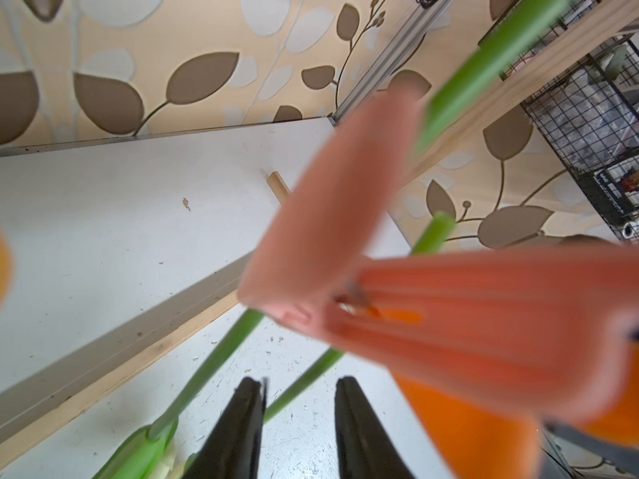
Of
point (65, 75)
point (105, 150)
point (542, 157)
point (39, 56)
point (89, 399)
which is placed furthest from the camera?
point (542, 157)

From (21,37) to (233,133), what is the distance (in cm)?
27.5

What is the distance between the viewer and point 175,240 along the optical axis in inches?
13.21

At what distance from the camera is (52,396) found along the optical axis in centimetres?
21.8

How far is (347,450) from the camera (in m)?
0.074

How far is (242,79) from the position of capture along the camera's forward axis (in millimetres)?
416

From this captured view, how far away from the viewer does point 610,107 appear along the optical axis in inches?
14.25

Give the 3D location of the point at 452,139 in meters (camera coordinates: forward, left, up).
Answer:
(0.283, -0.134, 0.096)

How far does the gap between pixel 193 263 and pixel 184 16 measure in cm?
26.7

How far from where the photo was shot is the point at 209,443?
6.4 cm

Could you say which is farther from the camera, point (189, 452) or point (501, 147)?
point (501, 147)

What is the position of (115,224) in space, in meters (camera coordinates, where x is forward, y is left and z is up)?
(0.300, 0.244, 0.016)

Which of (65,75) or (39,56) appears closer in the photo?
(39,56)

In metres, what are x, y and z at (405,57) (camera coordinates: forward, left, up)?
(0.616, -0.189, 0.384)

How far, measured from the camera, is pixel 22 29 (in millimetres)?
210

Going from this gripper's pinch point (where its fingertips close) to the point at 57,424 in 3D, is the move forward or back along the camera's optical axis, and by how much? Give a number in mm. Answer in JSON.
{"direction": "forward", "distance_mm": 102}

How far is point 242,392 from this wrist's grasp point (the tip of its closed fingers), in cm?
2.2

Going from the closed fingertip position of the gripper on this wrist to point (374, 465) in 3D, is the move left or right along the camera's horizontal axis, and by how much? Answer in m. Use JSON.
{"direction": "right", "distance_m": 0.019}

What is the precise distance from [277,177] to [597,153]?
448 millimetres

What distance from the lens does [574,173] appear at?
1.350 feet

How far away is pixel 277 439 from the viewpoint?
0.317 metres

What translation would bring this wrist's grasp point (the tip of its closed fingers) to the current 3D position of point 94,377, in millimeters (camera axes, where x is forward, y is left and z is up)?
(144, 209, -73)

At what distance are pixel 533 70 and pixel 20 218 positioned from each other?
1.614 ft

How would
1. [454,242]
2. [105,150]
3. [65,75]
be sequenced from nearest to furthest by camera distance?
[65,75]
[105,150]
[454,242]

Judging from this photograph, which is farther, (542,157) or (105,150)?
(542,157)

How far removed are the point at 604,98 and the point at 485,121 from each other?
8.90 inches

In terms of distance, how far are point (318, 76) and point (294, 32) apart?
0.460 ft
